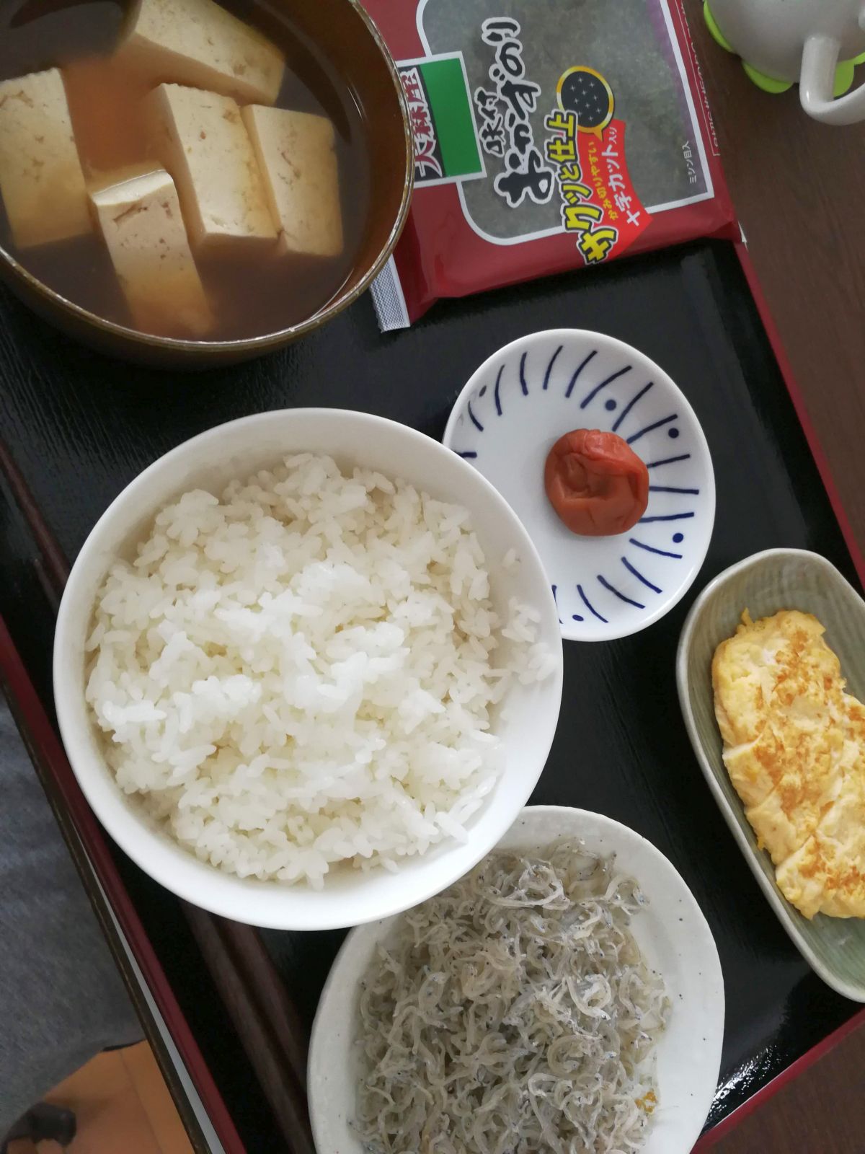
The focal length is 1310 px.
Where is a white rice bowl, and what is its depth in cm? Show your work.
Pixel: (331, 676)
Opposite edges: (59, 611), (543, 764)
Size in the image = sqrt((543 - 59)^2 + (764 - 611)^2) = 508 px
Physical size: about 11.8 cm
Distance = focal length * physical size / size in the image = 1310 * 11.8 / 508 = 30.4 cm
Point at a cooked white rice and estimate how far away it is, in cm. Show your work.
Pixel: (305, 672)
Opposite edges: (90, 703), (533, 634)
Size in the image = sqrt((533 - 90)^2 + (703 - 634)^2) = 448 px
Physical size: about 10.5 cm
Distance = focal length * physical size / size in the image = 1310 * 10.5 / 448 = 30.7 cm
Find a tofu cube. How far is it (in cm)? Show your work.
Pixel: (153, 255)
Opposite edges: (125, 180), (184, 336)
Size in the image = sqrt((184 - 125)^2 + (336 - 180)^2) = 167 px
Physical size: about 4.0 cm
Distance = focal length * physical size / size in the image = 1310 * 4.0 / 167 = 31.4 cm
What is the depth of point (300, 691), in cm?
29.9
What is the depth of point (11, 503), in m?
0.331
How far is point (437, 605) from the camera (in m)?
0.322
